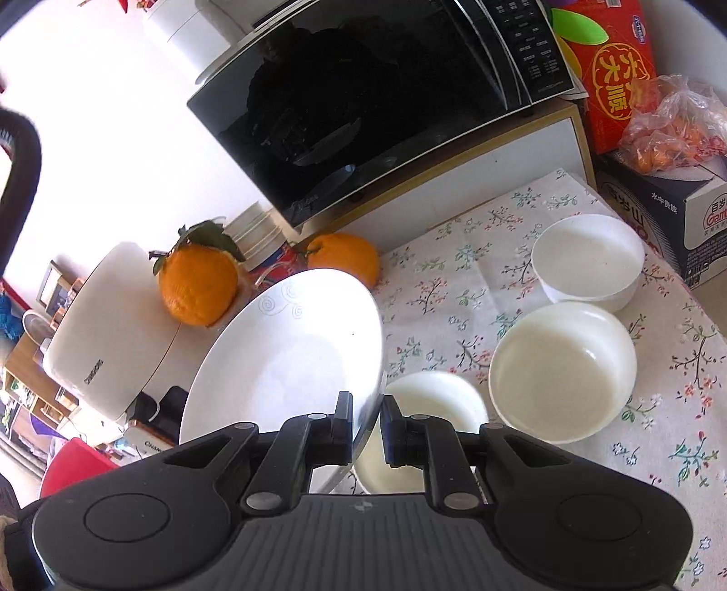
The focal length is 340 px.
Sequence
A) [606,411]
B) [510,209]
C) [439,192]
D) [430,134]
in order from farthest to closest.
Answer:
[439,192] → [510,209] → [430,134] → [606,411]

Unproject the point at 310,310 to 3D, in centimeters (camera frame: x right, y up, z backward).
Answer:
(-3.4, 0.6, -20.8)

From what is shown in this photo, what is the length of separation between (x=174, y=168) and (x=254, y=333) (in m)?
0.67

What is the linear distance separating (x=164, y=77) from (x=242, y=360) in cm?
69.5

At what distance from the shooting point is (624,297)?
214 mm

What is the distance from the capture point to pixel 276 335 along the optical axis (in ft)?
0.71

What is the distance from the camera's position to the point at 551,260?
294mm

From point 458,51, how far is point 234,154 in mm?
305

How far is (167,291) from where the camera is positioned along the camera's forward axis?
1.100 ft

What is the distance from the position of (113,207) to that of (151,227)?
0.14 meters

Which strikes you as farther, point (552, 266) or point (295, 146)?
point (295, 146)

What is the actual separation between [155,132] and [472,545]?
854mm

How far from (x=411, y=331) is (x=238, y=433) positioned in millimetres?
306

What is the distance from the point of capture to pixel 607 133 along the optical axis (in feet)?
1.47

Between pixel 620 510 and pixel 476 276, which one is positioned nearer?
pixel 620 510

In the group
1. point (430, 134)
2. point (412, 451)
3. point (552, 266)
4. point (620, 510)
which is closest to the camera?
point (620, 510)

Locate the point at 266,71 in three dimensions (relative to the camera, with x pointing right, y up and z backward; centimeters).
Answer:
(-11.4, 28.8, -29.9)

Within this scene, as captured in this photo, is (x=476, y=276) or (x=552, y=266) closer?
(x=552, y=266)

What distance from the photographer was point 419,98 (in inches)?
13.19

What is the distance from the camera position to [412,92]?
13.01 inches

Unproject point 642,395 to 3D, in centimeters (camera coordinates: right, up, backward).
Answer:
(21.5, -5.7, -19.1)

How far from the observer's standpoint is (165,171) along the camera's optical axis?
2.091 feet

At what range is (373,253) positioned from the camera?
44.4 cm
